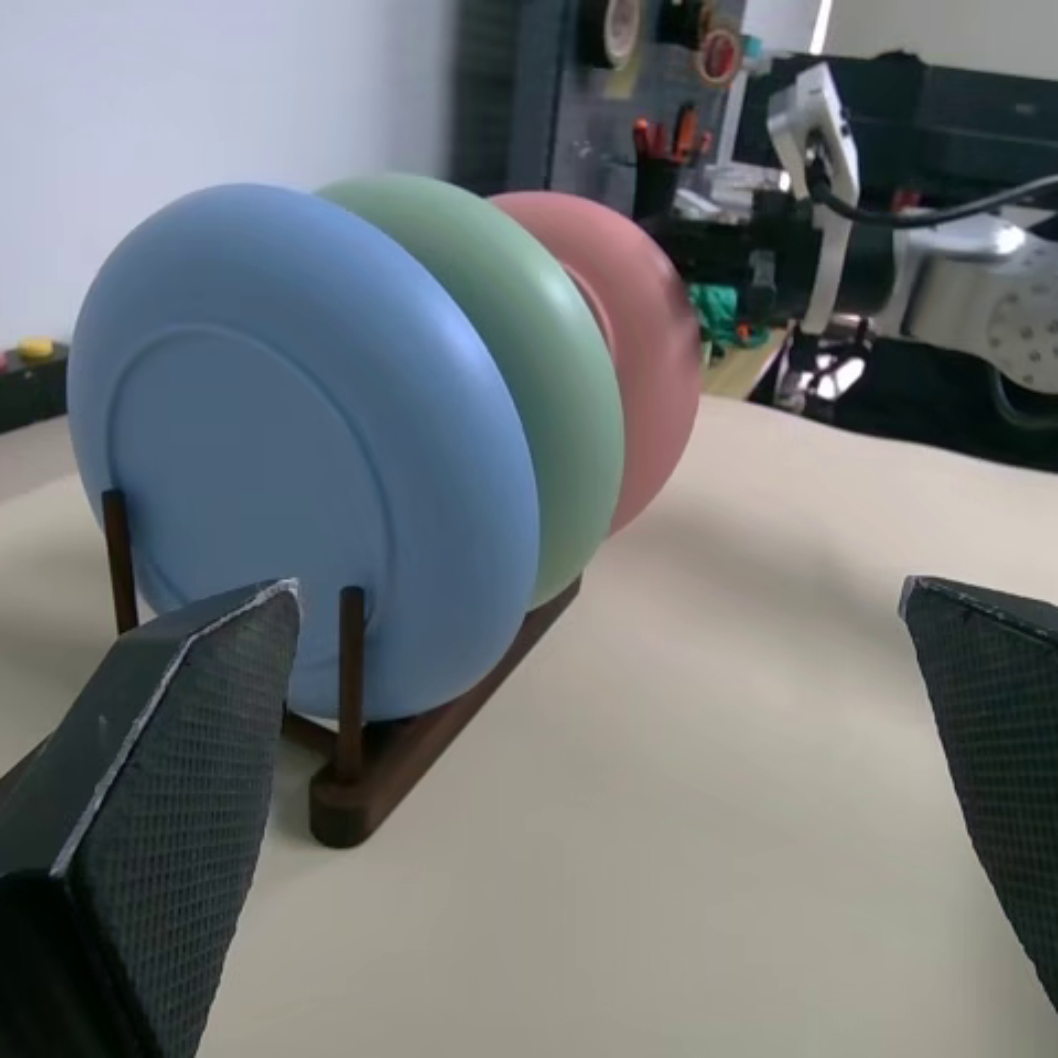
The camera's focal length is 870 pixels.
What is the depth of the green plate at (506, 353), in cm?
28.0
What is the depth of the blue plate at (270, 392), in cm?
24.6
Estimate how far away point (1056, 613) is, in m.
0.082
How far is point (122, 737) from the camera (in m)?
0.064
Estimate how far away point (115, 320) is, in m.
0.238
